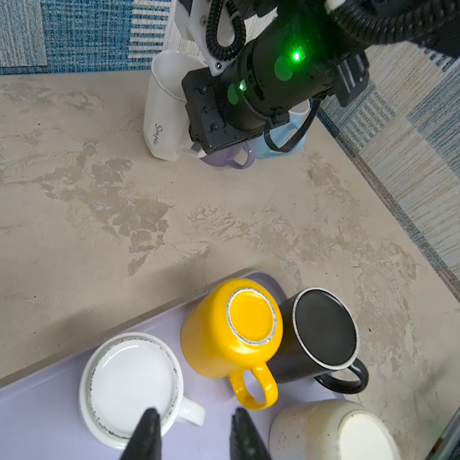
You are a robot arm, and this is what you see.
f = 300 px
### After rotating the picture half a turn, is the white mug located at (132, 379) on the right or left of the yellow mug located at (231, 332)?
right

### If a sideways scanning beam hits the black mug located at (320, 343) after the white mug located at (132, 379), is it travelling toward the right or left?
right

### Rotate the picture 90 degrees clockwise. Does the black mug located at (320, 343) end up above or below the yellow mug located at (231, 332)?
below

